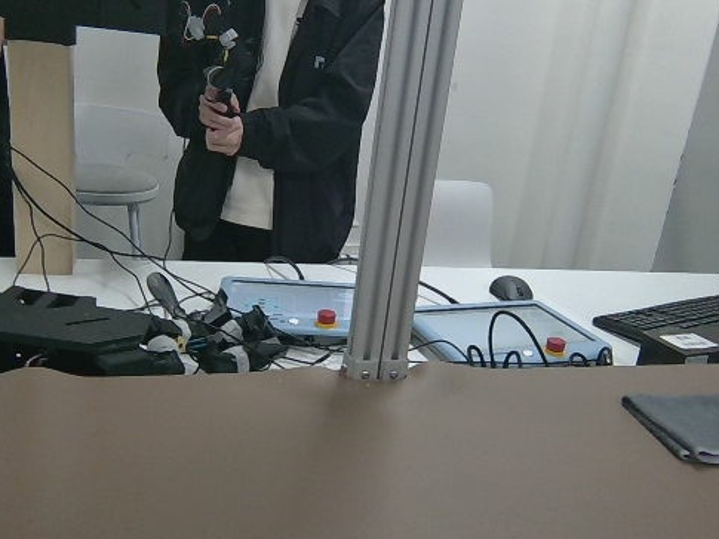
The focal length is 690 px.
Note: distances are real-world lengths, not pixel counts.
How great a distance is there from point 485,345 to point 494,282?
352 millimetres

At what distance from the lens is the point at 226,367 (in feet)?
2.92

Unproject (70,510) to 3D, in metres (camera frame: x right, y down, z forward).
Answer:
(-0.209, 0.174, 0.489)

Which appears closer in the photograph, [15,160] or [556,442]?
[556,442]

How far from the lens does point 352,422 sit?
65.6 cm

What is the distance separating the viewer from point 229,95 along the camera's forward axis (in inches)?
54.10

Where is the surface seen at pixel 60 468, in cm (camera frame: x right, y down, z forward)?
(-23.5, 15.7, 53.1)

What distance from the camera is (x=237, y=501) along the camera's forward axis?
1.719 feet

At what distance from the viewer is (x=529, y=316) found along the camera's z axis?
3.989 ft

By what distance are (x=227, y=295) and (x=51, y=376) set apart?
1.639 ft

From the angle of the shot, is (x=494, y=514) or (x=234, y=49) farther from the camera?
(x=234, y=49)

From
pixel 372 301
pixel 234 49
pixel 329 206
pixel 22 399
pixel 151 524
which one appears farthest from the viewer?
pixel 329 206

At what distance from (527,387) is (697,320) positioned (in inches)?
27.06

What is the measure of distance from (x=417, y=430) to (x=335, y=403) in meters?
0.09

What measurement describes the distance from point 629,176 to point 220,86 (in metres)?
1.74

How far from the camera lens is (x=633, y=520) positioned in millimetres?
569

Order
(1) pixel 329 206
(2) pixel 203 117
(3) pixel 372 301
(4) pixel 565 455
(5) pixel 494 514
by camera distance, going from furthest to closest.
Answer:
(1) pixel 329 206 > (2) pixel 203 117 > (3) pixel 372 301 > (4) pixel 565 455 > (5) pixel 494 514

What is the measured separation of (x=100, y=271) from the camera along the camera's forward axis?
1241mm

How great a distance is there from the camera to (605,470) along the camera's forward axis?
2.091 ft

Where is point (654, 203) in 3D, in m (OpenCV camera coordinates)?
(1.027, -0.230, 2.446)

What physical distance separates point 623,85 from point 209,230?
5.606ft

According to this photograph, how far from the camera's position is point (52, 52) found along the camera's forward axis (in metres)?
1.11

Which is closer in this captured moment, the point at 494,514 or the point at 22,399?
the point at 494,514
